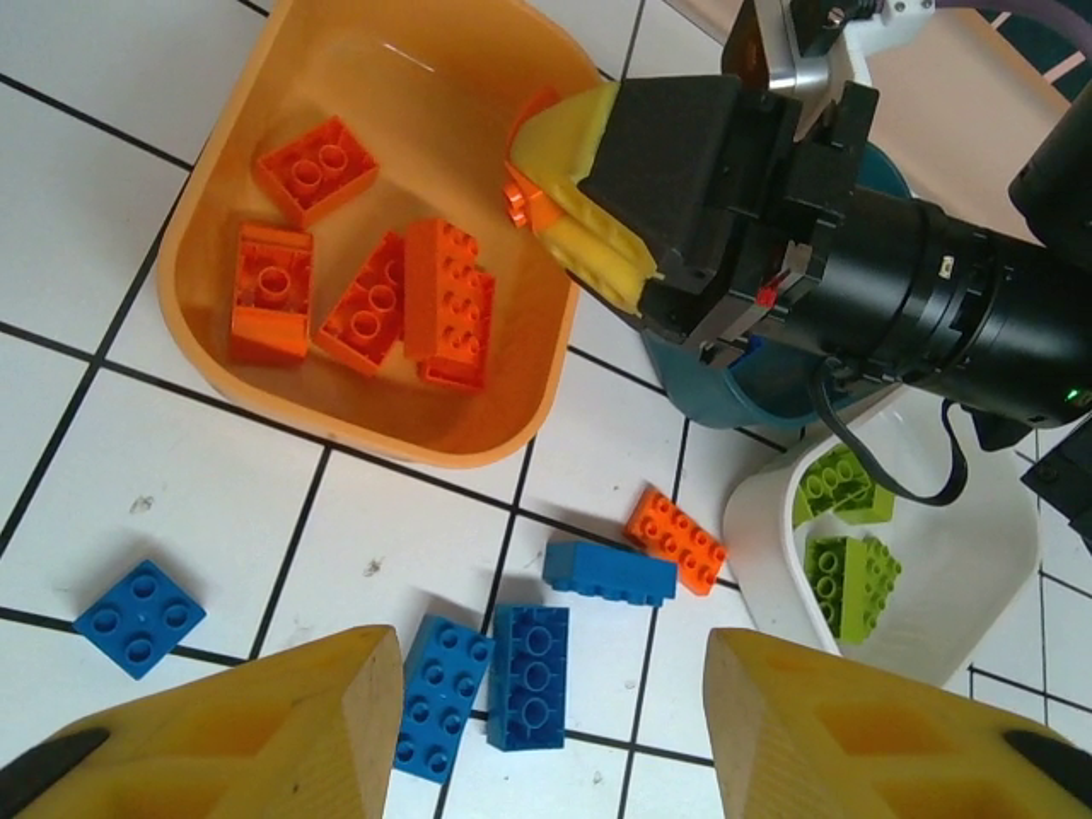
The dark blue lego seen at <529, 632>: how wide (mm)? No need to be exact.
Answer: Maybe 35 mm.
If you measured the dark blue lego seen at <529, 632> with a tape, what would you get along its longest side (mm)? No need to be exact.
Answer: It comes to about 63 mm.
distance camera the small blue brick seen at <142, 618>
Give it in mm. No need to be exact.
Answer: Looks like 249 mm.
